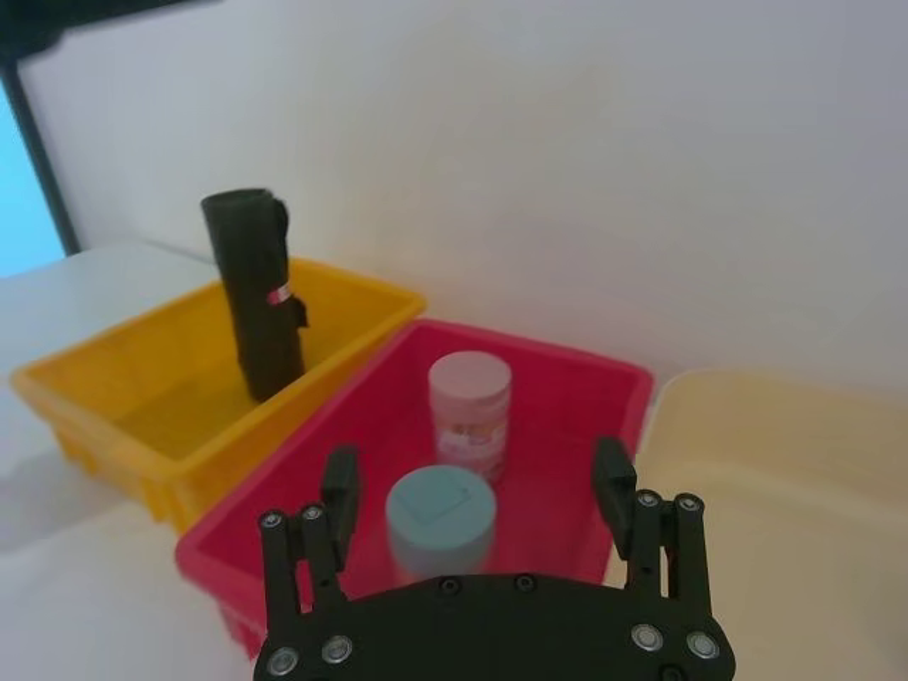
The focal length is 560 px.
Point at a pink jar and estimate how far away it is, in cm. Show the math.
Pixel: (468, 382)
Edges: (433, 413), (507, 418)
Size in the image = sqrt((507 - 433)^2 + (418 - 413)^2) = 74 px
Real size: about 4.4 cm
Distance from the camera = focal length * real size / size in the image = 560 * 4.4 / 74 = 33.3 cm
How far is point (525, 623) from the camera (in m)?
0.10
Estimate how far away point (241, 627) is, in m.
0.26
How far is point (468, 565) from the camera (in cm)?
23.8
